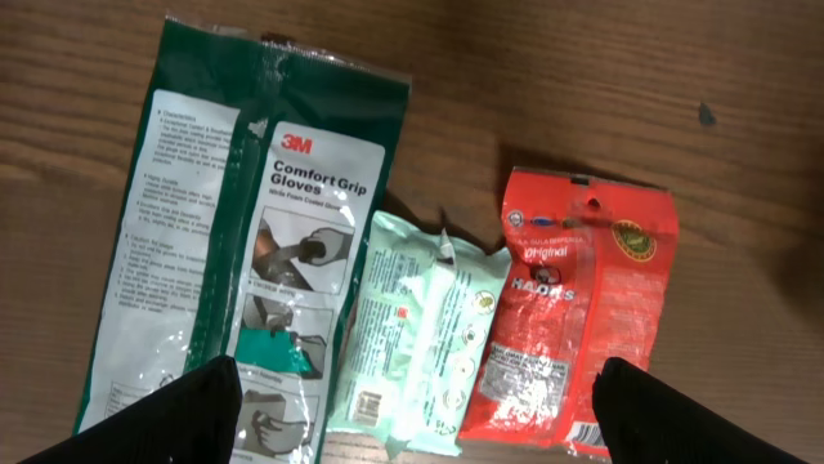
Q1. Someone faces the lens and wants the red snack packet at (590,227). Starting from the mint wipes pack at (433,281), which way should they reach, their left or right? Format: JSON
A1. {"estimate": "left"}

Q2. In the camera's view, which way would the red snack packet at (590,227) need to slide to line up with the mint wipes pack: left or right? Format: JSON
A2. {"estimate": "left"}

